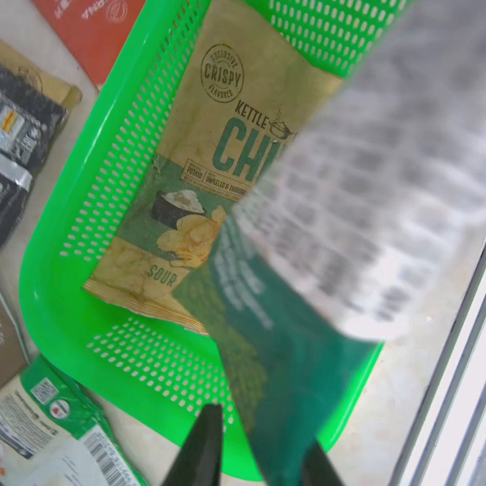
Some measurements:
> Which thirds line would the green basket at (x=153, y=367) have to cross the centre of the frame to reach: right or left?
right
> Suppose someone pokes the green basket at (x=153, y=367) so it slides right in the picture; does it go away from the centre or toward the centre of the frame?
toward the centre
